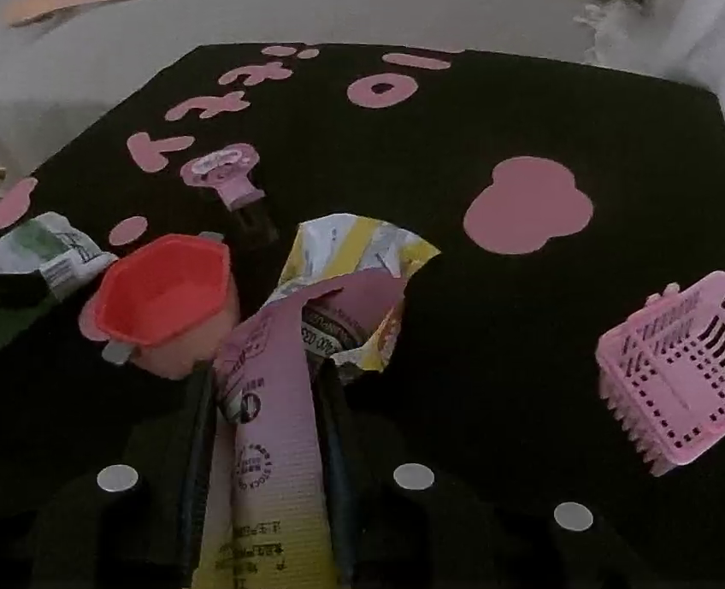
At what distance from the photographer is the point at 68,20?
2.673ft

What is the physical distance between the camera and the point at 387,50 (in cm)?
45.2

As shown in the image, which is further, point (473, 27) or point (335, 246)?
point (473, 27)

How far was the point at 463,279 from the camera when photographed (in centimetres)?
25.6

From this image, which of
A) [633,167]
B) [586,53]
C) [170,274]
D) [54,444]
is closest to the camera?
[54,444]

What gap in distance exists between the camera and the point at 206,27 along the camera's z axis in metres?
0.650

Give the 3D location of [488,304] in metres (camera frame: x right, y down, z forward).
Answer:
(0.059, 0.005, 0.243)

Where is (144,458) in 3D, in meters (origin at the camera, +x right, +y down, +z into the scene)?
(-0.038, 0.030, 0.086)

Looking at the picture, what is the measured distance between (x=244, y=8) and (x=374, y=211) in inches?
21.67

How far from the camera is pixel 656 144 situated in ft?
1.027

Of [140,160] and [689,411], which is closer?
[689,411]

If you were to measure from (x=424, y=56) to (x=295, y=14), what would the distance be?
0.299m

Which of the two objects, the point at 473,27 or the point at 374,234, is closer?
the point at 374,234

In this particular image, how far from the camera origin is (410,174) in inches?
12.49

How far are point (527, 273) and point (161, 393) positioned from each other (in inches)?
7.20

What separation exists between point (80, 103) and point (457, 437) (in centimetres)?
67.0

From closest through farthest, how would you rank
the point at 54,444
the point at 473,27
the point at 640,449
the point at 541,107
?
1. the point at 640,449
2. the point at 54,444
3. the point at 541,107
4. the point at 473,27

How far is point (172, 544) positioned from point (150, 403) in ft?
0.560

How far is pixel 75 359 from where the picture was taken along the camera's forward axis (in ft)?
0.806

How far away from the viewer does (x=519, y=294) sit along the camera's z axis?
0.245m

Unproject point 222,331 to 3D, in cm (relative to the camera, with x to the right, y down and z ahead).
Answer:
(-6.0, 1.6, 22.4)

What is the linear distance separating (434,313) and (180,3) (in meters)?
0.758

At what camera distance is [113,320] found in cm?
22.6
